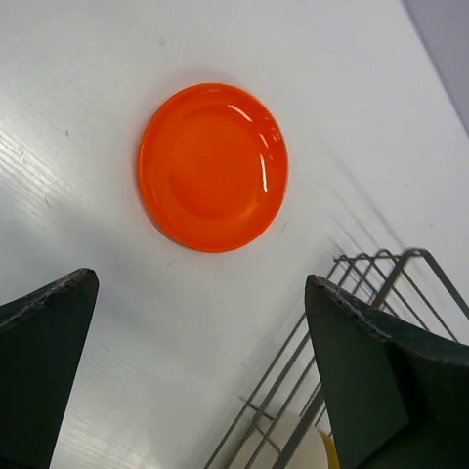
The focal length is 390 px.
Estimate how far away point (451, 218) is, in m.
0.560
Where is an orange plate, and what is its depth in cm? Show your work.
Pixel: (212, 168)
Edges: (213, 84), (213, 251)
Size in the image = 251 − 84 = 167 px
Actual size ≈ 15.1 cm
Distance from the camera = focal length × actual size / size in the image = 390 × 15.1 / 167 = 35.3 cm
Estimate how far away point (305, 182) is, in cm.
41.8
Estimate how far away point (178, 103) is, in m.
0.332
